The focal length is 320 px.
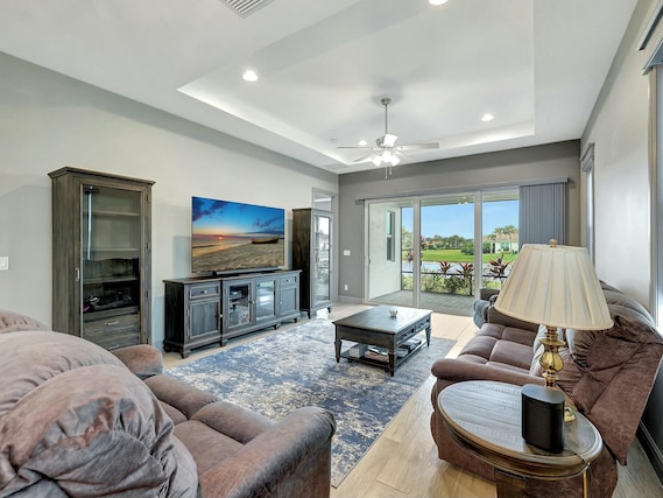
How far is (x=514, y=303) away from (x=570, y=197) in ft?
15.5

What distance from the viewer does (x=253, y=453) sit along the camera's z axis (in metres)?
1.01

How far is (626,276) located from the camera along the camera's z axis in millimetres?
2359

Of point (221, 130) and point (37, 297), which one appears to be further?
point (221, 130)

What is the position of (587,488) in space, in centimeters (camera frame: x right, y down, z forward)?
(93, 86, 114)

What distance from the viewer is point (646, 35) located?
1864 mm

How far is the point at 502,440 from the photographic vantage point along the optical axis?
3.83ft

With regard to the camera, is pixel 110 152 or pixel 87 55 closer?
pixel 87 55

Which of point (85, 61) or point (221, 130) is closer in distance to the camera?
point (85, 61)

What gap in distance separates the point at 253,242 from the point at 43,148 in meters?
2.45

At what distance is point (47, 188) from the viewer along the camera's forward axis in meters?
3.08

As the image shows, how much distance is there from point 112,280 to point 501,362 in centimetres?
356

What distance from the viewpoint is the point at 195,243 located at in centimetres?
408

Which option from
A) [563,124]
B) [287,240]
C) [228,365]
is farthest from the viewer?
[287,240]

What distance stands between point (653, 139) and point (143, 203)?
4.09m

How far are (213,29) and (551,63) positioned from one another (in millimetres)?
2807

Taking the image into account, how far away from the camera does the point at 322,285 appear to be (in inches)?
229

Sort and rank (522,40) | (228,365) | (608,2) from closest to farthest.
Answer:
(608,2), (522,40), (228,365)

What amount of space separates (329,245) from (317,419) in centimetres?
490

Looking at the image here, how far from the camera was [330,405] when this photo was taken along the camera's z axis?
2556 mm

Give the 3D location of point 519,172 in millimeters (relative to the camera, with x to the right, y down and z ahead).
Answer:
(3063, -1255, 5191)

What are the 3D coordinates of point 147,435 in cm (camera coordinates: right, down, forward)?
(-39, 40, 70)

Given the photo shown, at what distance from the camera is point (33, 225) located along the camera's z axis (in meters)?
2.99
